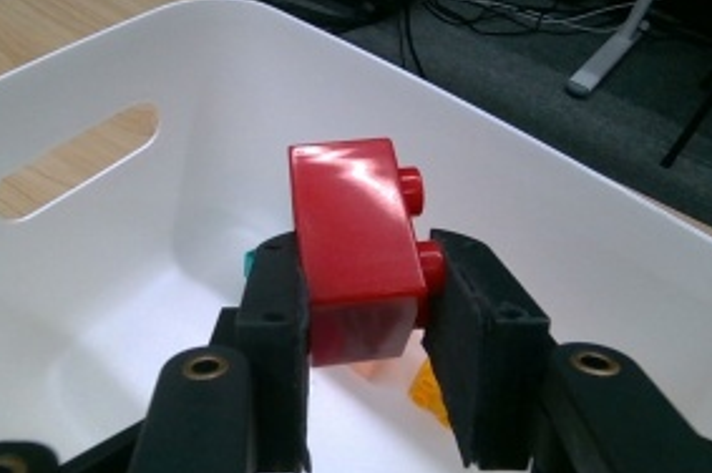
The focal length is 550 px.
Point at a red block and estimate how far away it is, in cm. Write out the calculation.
Position in the image: (373, 270)
Endpoints: (301, 256), (416, 241)
Size in pixels = sqrt((416 - 301)^2 + (256 - 241)^2) = 116 px
True size ≈ 2.0 cm
Depth = focal length * true size / size in pixels = 550 * 2.0 / 116 = 9.5 cm
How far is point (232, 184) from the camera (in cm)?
30.6
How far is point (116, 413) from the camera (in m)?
0.263
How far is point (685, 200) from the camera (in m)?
1.342
